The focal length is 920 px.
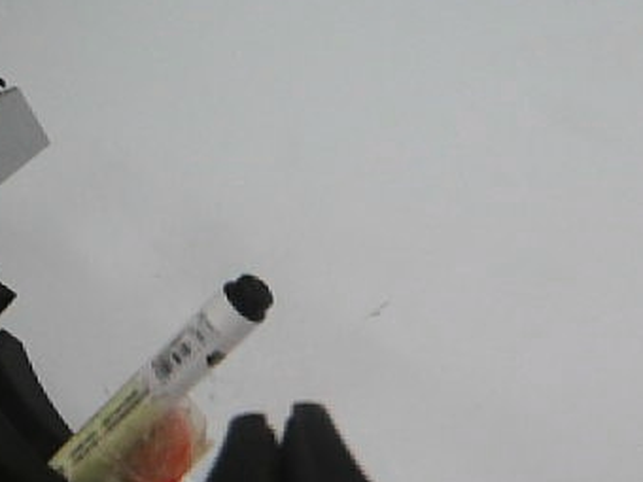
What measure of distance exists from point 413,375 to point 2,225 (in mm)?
272

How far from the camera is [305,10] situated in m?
0.52

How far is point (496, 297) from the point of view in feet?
1.26

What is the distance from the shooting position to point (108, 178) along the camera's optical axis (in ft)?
1.69

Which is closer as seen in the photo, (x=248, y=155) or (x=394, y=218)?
(x=394, y=218)

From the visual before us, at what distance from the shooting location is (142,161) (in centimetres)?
51.0

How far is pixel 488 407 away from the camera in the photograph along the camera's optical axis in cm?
36.3

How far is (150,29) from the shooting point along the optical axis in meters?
0.57

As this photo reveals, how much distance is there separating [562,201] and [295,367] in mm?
134

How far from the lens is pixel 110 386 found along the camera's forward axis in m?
0.44

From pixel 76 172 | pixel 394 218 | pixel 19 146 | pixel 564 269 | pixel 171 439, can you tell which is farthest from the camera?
pixel 76 172

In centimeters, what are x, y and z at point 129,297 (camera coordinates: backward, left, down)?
(-46.2, 9.7, 2.9)

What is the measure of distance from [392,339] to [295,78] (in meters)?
0.17

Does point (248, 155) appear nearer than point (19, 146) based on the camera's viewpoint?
No

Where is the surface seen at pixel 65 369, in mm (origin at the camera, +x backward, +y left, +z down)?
(-455, 127, 64)

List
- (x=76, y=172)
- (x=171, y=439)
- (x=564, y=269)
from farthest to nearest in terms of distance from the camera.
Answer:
(x=76, y=172) > (x=564, y=269) > (x=171, y=439)

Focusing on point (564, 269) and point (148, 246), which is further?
point (148, 246)

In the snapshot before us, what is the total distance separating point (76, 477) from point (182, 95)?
0.29 m

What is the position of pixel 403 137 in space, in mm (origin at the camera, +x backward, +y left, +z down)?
(-447, -40, -50)

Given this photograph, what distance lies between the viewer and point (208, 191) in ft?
1.57

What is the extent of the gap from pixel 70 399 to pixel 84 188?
0.13 meters

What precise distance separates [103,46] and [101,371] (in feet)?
0.75

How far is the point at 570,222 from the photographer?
38.9cm
